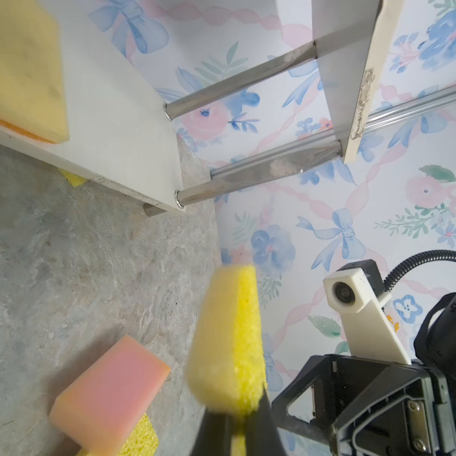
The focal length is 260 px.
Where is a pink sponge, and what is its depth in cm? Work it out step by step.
Location: (101, 406)
Opposite edges: (82, 373), (140, 418)
Size in pixels = √((140 - 82)² + (418 - 373)²) = 73 px
True size ≈ 7.1 cm
Depth = focal length · true size / size in pixels = 260 · 7.1 / 73 = 25.3 cm
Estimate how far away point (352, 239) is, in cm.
72.1
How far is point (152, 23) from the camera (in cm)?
43.1
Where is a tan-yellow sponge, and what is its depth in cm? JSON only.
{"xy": [225, 368], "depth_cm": 7.5}
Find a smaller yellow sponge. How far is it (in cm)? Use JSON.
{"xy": [147, 437], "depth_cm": 30.0}
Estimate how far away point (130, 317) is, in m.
0.364
